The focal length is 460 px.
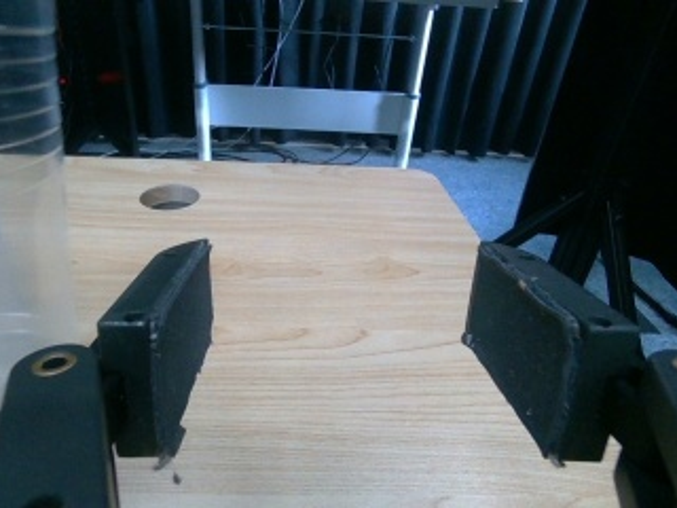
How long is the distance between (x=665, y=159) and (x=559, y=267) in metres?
0.355

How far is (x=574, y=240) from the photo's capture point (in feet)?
4.228

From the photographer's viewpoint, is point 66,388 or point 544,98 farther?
point 544,98

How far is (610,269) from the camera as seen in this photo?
1206mm

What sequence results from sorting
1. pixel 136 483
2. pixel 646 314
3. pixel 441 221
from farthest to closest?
1. pixel 646 314
2. pixel 441 221
3. pixel 136 483

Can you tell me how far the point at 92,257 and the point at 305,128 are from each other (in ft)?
4.862

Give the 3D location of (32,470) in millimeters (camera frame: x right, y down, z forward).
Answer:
(-34, 24, 47)

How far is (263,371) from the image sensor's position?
0.229m

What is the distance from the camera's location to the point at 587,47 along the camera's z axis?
1.094 metres

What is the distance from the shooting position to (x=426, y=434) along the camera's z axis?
210 millimetres

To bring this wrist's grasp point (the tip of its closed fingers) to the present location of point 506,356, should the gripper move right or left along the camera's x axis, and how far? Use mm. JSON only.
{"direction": "right", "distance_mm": 33}

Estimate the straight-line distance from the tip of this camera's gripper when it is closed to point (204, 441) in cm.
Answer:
12.2

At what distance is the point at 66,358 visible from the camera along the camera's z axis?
2.58 inches

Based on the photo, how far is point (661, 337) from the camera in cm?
121.3

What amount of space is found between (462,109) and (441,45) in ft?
0.973

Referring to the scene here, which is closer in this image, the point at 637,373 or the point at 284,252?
the point at 637,373

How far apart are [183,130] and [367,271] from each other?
2.092 metres

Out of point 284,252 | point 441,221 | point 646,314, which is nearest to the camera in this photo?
point 284,252

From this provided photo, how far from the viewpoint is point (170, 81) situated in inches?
80.49

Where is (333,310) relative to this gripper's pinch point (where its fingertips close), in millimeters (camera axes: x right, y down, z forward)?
(-2, 27, 164)

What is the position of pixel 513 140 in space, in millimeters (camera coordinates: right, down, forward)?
(813, -533, 2241)

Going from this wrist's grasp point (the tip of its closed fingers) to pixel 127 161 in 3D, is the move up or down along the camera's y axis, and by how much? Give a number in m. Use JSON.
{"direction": "up", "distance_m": 0.097}

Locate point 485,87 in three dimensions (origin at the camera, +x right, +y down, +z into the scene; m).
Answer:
(0.641, -0.732, 2.085)

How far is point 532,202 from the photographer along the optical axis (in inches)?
52.52

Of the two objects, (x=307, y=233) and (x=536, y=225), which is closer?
(x=307, y=233)

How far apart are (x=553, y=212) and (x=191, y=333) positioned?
1.339 meters
